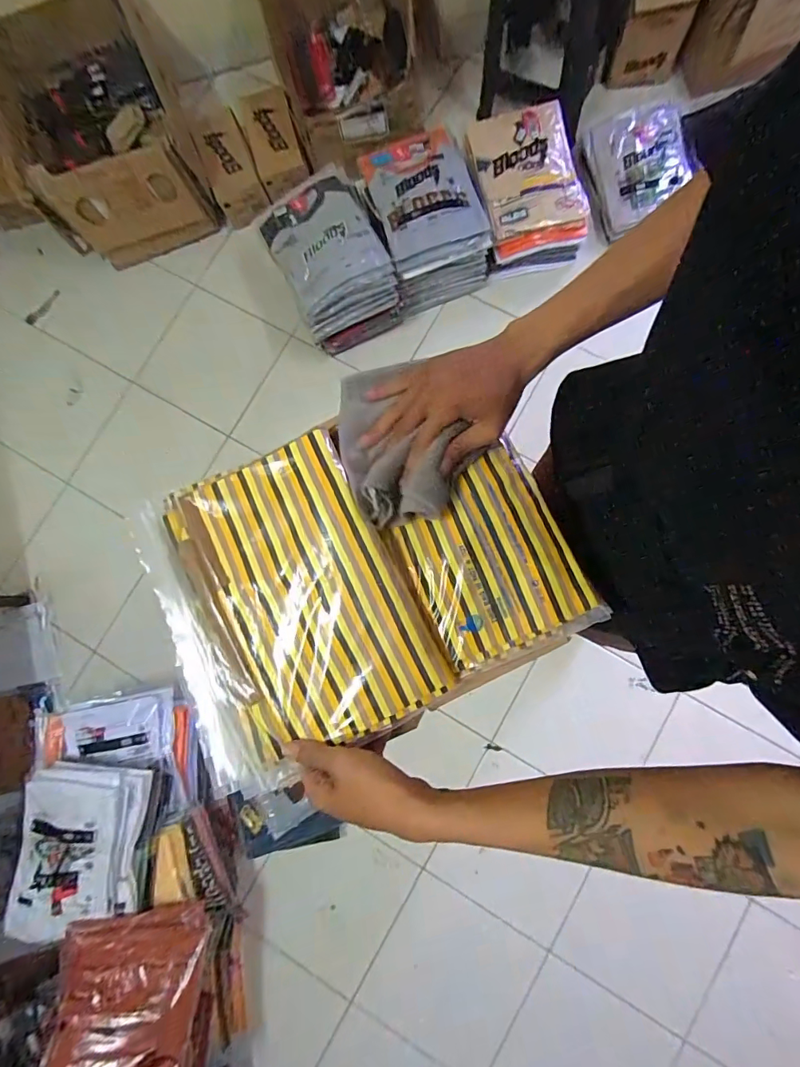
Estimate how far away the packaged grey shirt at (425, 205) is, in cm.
128.7
